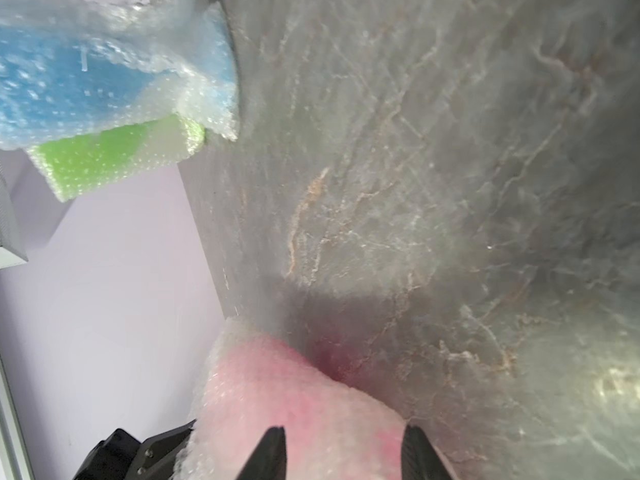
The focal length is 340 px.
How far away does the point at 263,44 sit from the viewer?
246 millimetres

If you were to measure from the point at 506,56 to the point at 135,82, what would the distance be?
272mm

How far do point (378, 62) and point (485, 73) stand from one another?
54 mm

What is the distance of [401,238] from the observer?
6.43 inches

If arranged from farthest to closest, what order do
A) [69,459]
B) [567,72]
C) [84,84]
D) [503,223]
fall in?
[69,459] → [84,84] → [503,223] → [567,72]

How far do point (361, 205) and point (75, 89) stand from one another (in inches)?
8.54

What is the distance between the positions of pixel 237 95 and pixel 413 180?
21.5cm

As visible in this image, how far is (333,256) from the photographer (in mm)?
228

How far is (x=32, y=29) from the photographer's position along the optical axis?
0.23 meters

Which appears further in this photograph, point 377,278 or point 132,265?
point 132,265

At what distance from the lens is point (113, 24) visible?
25.1 centimetres

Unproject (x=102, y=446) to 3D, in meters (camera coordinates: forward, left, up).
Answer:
(0.295, 0.182, -0.162)

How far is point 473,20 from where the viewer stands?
109mm

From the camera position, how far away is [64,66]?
0.792 ft

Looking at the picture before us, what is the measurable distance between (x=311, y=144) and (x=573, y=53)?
0.15 meters

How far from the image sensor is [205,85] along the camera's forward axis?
29.2 cm

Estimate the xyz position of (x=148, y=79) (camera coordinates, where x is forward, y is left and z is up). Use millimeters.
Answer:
(284, 133, 117)

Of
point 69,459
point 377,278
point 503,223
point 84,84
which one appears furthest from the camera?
point 69,459

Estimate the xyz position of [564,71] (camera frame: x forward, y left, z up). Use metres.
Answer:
(0.089, -0.065, 0.042)

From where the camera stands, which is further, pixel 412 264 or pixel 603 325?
pixel 412 264

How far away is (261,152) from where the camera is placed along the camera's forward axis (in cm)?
29.9

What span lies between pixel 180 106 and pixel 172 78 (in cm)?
4.0

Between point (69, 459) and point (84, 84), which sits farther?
point (69, 459)
